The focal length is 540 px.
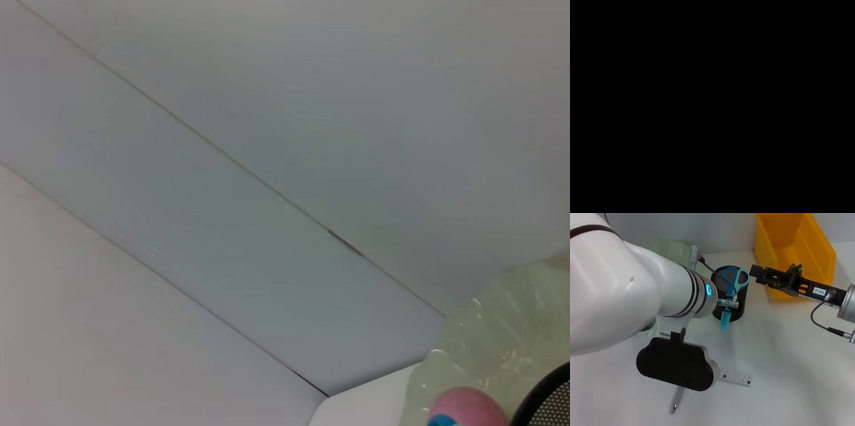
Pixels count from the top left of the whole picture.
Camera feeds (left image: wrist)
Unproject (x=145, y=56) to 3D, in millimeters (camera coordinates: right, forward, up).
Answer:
(-140, 524, 153)

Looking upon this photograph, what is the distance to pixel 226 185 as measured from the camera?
0.613m

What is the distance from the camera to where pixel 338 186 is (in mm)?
524

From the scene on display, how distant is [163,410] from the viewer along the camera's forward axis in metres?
0.809

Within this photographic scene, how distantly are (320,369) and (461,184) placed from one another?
0.492m

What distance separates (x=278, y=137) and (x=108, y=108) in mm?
226

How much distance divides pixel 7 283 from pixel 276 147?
0.513 m

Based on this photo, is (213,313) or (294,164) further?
(213,313)

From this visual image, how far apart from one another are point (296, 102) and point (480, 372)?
305mm

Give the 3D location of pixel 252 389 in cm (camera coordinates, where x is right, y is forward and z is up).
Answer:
(-6.2, 87.2, -28.3)

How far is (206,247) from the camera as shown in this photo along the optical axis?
74.3cm

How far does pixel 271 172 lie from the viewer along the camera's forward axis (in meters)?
0.558

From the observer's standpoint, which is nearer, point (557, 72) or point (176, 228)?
point (557, 72)

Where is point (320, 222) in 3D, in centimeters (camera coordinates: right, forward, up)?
(3.2, 57.9, -0.9)

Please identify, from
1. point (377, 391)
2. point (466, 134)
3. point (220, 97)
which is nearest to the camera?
point (466, 134)

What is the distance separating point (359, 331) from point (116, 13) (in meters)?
0.468

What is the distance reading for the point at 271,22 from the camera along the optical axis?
42.5cm

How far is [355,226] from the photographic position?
0.554 m

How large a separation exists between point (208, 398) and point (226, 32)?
590 millimetres

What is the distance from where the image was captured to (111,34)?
1.729 feet

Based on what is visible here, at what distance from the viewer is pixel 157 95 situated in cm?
55.8

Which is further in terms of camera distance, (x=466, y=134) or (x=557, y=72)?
(x=466, y=134)

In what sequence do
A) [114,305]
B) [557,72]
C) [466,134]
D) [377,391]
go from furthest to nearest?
[114,305], [377,391], [466,134], [557,72]
